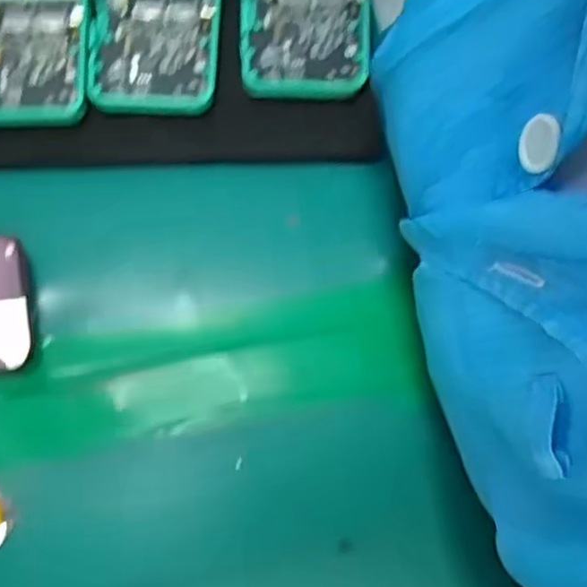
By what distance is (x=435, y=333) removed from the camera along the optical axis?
0.333 metres

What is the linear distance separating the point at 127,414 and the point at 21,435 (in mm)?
58

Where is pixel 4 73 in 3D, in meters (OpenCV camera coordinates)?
(-0.170, -0.130, 0.405)

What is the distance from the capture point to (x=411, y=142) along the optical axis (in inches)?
13.18

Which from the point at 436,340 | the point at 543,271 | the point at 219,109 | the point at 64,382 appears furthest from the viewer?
the point at 219,109

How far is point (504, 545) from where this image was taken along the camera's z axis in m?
0.308

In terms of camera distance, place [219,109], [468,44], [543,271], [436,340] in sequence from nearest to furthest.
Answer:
1. [543,271]
2. [468,44]
3. [436,340]
4. [219,109]

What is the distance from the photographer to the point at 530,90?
0.274 meters

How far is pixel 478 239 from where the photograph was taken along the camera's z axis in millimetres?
289

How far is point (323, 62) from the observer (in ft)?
1.398

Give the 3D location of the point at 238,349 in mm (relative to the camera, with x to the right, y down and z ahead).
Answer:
(-32, 32, 395)

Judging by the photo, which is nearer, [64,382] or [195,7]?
[64,382]

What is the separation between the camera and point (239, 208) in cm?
43.5

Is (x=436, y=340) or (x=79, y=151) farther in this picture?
(x=79, y=151)

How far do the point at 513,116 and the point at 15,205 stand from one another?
286 mm

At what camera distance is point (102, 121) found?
41.4 cm

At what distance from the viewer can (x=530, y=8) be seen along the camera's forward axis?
0.266 m

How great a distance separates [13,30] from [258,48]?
0.486 ft

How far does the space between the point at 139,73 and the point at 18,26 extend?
0.082 metres

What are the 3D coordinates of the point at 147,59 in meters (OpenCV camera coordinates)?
(-0.087, -0.138, 0.415)

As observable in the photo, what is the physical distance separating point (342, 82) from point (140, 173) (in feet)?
0.431

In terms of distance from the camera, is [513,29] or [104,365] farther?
[104,365]

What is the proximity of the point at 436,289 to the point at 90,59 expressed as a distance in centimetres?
24.6
